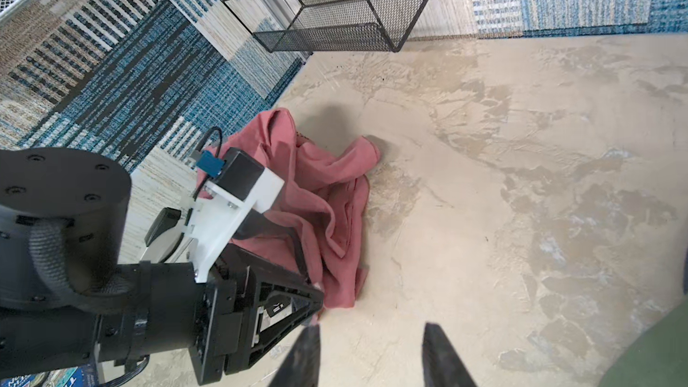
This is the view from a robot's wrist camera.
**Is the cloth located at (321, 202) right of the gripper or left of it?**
left

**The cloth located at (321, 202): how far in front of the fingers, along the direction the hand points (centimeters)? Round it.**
around 23cm

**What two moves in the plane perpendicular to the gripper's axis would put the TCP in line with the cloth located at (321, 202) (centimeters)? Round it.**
5cm left, 11cm down

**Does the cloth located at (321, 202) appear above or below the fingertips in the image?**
above

